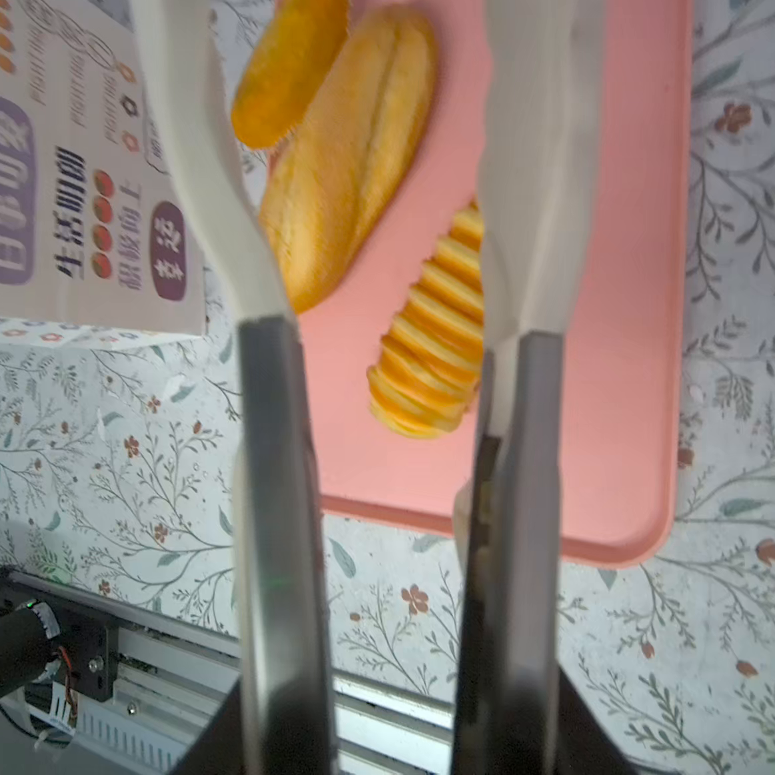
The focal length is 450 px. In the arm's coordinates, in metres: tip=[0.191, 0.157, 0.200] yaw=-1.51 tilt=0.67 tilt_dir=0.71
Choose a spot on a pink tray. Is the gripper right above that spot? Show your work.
Pink tray: pixel (392, 479)
Where the gripper would land: (536, 469)
Offset right in the image: about -0.093 m
Offset up in the image: about -0.012 m
Image right, in the arm's axes = (cos(yaw), sin(yaw)) = (cos(-1.51), sin(-1.51)) = (0.061, -0.998)
Image up, in the arm's axes = (-sin(yaw), cos(yaw)) = (0.998, 0.061)
Move = offset right * image right + offset up * image up = -0.093 * (0.061, -0.998) + (-0.012) * (0.998, 0.061) = (-0.018, 0.092) m
Target = tip + move = (0.191, 0.157) + (-0.018, 0.092) = (0.173, 0.249) m
Distance to move = sqrt((-0.018)^2 + 0.092^2) = 0.094 m
Lined up (within 0.02 m)? 0.094 >= 0.02, so no
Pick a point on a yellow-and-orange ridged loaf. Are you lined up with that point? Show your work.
Yellow-and-orange ridged loaf: pixel (424, 376)
Where the gripper would land: (536, 469)
Offset right in the image: about -0.053 m
Offset up in the image: about 0.051 m
Image right, in the arm's axes = (cos(yaw), sin(yaw)) = (cos(-1.51), sin(-1.51)) = (0.061, -0.998)
Image up, in the arm's axes = (-sin(yaw), cos(yaw)) = (0.998, 0.061)
Move = offset right * image right + offset up * image up = -0.053 * (0.061, -0.998) + 0.051 * (0.998, 0.061) = (0.048, 0.056) m
Target = tip + move = (0.191, 0.157) + (0.048, 0.056) = (0.239, 0.213) m
Distance to move = sqrt(0.048^2 + 0.056^2) = 0.074 m
Lined up (within 0.02 m)? 0.074 >= 0.02, so no
